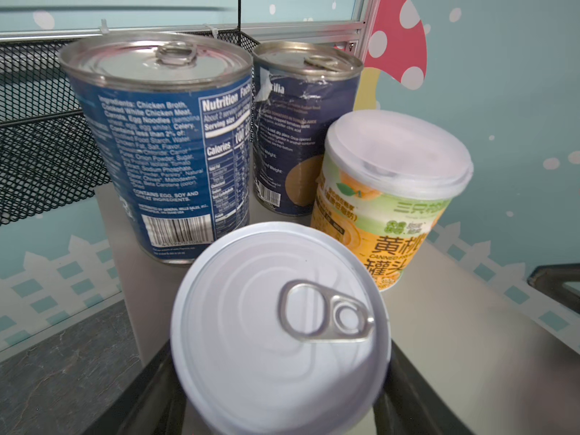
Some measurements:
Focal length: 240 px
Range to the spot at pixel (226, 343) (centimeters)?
about 7.6 centimeters
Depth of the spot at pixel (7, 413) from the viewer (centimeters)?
about 36.0 centimeters
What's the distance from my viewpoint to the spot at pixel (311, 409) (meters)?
about 0.069 meters
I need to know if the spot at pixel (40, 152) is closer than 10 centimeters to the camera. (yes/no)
no
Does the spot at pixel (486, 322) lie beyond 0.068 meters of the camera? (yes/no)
yes
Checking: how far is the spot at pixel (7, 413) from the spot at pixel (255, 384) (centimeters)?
about 56.0 centimeters
